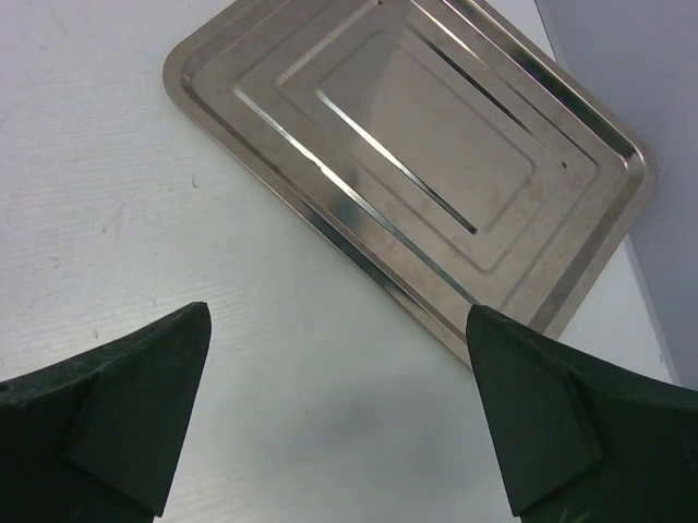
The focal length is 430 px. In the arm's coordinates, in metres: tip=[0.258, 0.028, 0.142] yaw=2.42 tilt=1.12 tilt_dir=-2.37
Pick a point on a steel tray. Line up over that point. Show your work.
Steel tray: pixel (436, 142)
Going straight down, the gripper lands at: (304, 339)
Error right in the image ~ 0.102 m
Error up in the image ~ 0.158 m
Image right, in the arm's axes = (cos(yaw), sin(yaw)) = (cos(2.42), sin(2.42)) = (-0.751, 0.661)
Image up, in the arm's axes = (-sin(yaw), cos(yaw)) = (-0.661, -0.751)
Move = error right * image right + error up * image up = 0.102 * (-0.751, 0.661) + 0.158 * (-0.661, -0.751) = (-0.181, -0.051) m
Goal = tip + move = (0.258, 0.028) + (-0.181, -0.051) = (0.077, -0.023) m
Length of the move = sqrt((-0.181)**2 + (-0.051)**2) = 0.188 m
Lined up before the move (within 0.02 m)? 0.188 >= 0.02, so no
